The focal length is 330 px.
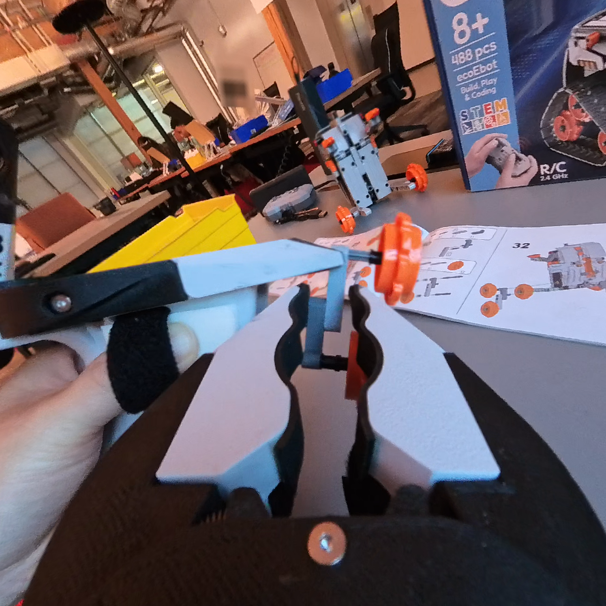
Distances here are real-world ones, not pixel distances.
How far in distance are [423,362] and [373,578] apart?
54 millimetres

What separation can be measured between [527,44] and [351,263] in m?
0.233

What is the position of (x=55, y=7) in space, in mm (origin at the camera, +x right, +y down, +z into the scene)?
(-3607, -4354, 5409)

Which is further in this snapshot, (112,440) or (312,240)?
(312,240)

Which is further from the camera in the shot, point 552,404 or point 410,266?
point 552,404

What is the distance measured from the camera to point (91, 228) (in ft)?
6.427

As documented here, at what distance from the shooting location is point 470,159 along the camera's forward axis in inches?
13.82

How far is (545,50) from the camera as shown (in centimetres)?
25.3

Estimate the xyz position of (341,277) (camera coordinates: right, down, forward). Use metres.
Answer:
(0.018, -0.011, 0.141)

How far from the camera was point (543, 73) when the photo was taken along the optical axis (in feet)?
0.860

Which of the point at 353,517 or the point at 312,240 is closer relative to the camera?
the point at 353,517

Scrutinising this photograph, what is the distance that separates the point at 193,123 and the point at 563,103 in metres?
3.611

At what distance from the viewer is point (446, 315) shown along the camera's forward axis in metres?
0.243

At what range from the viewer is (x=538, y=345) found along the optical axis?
7.47 inches

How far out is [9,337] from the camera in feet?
0.374

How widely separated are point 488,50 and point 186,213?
552 millimetres

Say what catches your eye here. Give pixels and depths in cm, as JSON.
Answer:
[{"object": "grey beam", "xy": [329, 306], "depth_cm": 14.0}]

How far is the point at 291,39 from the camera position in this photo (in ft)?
10.263
